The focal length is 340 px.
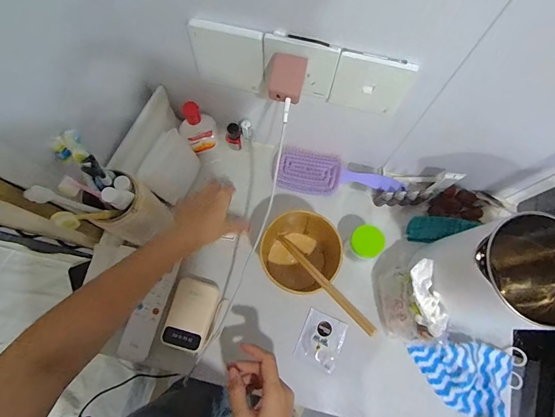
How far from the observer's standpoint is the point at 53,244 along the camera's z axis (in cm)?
95.5

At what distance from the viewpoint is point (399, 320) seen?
1.579ft

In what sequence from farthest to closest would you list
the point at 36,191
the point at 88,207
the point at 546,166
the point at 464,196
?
the point at 464,196
the point at 546,166
the point at 88,207
the point at 36,191

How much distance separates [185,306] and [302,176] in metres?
0.29

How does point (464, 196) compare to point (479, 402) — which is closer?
point (479, 402)

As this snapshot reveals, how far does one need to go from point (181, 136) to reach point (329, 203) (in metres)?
0.28

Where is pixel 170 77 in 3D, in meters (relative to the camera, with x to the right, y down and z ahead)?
(-0.162, -0.199, 0.515)

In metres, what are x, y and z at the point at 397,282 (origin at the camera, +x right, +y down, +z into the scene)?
(0.173, 0.107, 0.489)

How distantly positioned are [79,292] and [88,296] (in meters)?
0.01

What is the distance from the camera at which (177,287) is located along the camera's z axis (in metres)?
0.53

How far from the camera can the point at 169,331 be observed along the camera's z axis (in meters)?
0.50

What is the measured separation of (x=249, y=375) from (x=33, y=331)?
0.24 meters

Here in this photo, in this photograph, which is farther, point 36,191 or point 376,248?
point 376,248

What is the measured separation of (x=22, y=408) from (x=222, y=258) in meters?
0.31

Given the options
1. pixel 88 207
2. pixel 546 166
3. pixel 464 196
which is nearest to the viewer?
pixel 88 207

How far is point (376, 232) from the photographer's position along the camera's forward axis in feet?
1.67

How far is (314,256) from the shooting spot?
557mm

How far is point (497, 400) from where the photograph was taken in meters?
0.49

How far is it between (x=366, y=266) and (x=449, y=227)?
5.86 inches

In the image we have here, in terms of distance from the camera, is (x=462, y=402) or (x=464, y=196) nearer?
(x=462, y=402)

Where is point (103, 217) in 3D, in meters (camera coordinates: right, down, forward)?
(-0.213, 0.011, 0.413)

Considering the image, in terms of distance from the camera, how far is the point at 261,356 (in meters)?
0.40

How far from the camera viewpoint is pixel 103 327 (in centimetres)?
36.2
